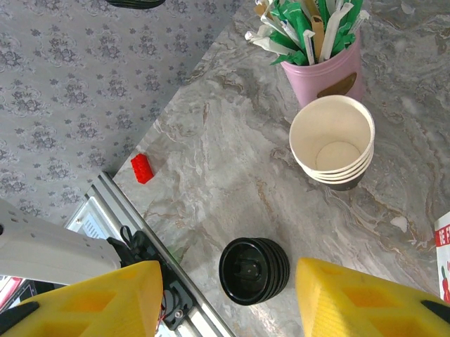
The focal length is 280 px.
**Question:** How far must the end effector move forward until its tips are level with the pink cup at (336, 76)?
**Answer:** 30.2cm

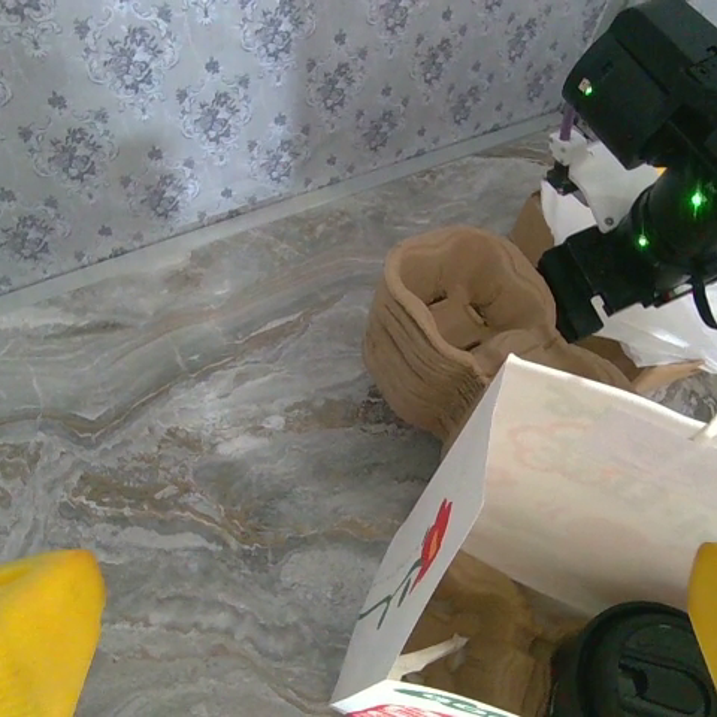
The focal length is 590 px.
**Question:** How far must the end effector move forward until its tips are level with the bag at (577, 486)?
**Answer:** 14.0cm

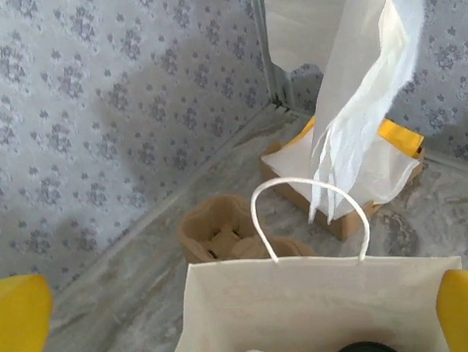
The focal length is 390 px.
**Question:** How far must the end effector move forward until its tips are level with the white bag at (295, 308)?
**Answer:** 19.6cm

